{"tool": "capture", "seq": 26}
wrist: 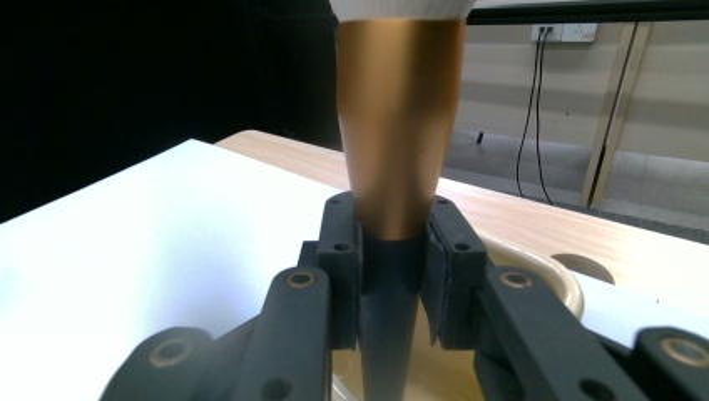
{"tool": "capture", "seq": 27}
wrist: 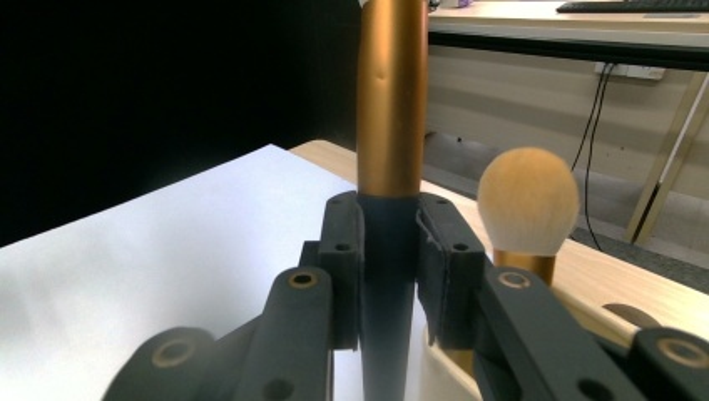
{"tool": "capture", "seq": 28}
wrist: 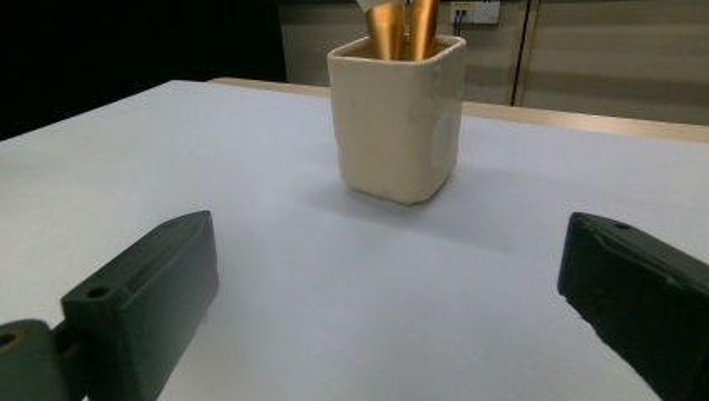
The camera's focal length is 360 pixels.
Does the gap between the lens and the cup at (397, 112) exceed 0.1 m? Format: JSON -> {"estimate": true}
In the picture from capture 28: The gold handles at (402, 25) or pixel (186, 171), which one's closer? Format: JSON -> {"estimate": "gold handles at (402, 25)"}
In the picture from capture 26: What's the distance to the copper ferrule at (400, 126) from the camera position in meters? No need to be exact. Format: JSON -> {"estimate_m": 0.07}
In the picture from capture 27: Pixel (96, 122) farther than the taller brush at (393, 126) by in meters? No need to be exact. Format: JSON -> {"estimate_m": 0.91}
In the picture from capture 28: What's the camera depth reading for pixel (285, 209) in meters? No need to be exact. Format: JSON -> {"estimate_m": 0.29}
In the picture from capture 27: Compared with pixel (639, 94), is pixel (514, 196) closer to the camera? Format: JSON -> {"estimate": true}
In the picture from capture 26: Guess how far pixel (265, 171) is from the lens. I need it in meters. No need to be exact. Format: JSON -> {"estimate_m": 0.45}
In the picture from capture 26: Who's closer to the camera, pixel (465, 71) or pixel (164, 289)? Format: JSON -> {"estimate": "pixel (164, 289)"}
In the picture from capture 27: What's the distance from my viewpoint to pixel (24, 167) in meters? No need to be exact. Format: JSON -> {"estimate_m": 0.89}
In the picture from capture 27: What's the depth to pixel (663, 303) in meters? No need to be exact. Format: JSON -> {"estimate_m": 0.33}
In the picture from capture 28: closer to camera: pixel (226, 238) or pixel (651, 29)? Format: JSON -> {"estimate": "pixel (226, 238)"}
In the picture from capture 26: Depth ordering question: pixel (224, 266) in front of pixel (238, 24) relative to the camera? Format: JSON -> {"estimate": true}
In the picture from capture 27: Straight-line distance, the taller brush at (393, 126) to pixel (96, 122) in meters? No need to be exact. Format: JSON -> {"estimate_m": 1.17}
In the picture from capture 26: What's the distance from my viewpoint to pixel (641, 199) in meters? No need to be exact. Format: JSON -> {"estimate_m": 1.27}
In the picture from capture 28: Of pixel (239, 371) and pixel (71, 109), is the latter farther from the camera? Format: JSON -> {"estimate": true}
